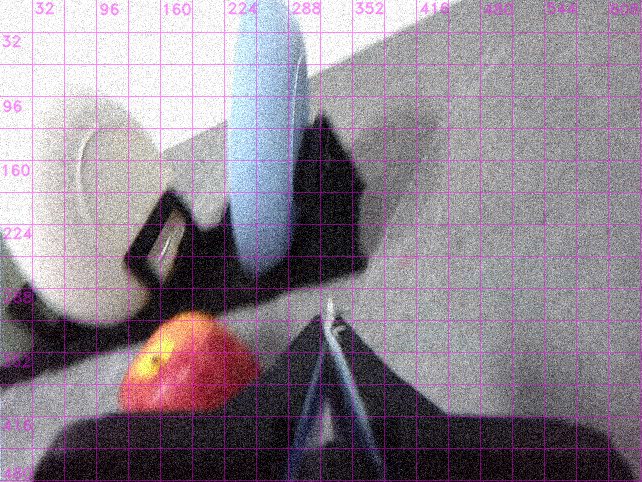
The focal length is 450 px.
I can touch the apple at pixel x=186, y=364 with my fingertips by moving 7.5 cm to the left, 7.6 cm down and 8.5 cm forward.
